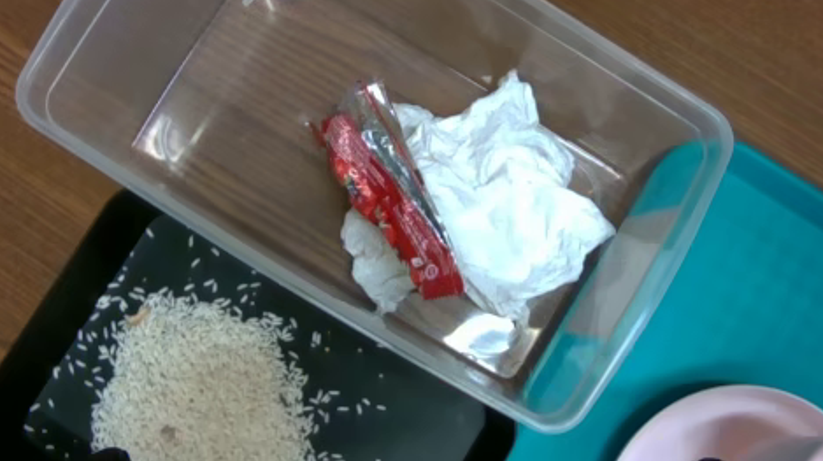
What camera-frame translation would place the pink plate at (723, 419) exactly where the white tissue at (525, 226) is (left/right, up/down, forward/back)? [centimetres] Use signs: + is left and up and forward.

[13.1, 12.2, -1.6]

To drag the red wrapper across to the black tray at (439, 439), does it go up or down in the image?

down

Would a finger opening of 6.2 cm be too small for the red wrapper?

no

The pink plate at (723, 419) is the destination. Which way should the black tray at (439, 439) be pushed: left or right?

right

